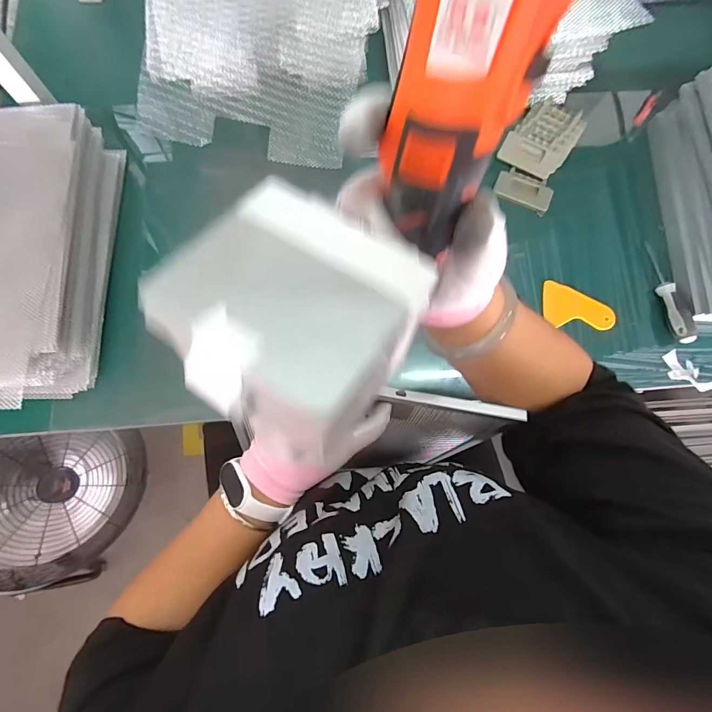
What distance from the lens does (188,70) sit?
1.614 feet

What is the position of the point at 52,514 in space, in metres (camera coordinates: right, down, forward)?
(-0.681, 0.354, 0.882)

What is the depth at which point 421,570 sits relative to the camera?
0.823ft

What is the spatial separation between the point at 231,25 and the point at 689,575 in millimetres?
677

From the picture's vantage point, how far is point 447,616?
0.723ft

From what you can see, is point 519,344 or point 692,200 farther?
point 692,200

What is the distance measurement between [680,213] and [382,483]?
600mm

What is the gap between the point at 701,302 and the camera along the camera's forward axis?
53.5 cm

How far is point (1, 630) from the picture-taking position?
54.16 inches

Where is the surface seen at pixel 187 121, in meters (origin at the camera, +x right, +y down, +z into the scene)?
(-0.214, -0.298, 0.500)

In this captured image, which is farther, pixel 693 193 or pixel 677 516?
pixel 693 193

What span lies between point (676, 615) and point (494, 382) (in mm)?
181

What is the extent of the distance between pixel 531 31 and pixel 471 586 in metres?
0.26

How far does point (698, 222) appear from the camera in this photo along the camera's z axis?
54.8 cm

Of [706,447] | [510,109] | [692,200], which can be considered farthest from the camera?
[706,447]

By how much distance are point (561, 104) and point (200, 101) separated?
0.55 meters

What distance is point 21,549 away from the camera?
83.4cm

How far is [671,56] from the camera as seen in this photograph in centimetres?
105.8

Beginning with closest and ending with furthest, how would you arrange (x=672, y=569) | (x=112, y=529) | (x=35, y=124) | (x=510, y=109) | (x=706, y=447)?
(x=510, y=109)
(x=672, y=569)
(x=35, y=124)
(x=706, y=447)
(x=112, y=529)

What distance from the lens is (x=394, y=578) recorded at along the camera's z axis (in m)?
0.25

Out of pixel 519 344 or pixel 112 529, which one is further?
pixel 112 529

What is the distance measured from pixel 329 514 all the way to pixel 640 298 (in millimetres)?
627

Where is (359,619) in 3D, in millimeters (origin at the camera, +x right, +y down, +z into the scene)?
(2, 158, 236)
